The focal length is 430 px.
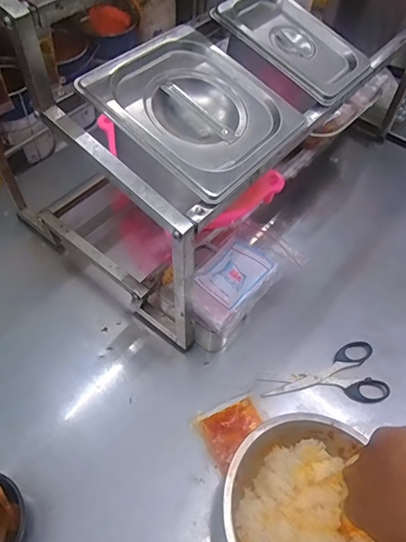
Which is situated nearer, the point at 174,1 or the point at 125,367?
the point at 125,367

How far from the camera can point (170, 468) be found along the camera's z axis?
471 mm

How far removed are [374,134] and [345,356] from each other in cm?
47.6

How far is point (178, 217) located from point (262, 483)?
282 millimetres

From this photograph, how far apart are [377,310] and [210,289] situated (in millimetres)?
246

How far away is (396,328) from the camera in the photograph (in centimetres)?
57.6

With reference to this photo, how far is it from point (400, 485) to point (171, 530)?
267 mm

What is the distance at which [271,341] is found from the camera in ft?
1.846

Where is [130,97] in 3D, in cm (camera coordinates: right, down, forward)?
(-7.0, -16.8, 41.8)

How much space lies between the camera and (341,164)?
831 mm

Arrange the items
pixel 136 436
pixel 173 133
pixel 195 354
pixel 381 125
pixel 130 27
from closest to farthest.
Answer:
1. pixel 173 133
2. pixel 136 436
3. pixel 195 354
4. pixel 381 125
5. pixel 130 27

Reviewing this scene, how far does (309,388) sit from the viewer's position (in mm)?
519

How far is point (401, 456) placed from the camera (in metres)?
0.276

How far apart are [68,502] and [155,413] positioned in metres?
0.126

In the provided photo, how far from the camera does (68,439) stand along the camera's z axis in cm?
49.0

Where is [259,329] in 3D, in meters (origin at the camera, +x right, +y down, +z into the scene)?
(0.075, 0.077, 0.576)

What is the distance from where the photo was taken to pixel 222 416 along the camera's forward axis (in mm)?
496

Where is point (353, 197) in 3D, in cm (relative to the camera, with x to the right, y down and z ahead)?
(28.6, -14.0, 82.1)

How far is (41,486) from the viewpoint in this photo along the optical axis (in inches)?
18.31

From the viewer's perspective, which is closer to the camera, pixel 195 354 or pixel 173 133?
pixel 173 133

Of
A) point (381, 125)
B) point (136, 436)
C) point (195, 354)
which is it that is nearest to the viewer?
point (136, 436)

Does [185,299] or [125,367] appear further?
[125,367]

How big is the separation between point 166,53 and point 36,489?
482mm
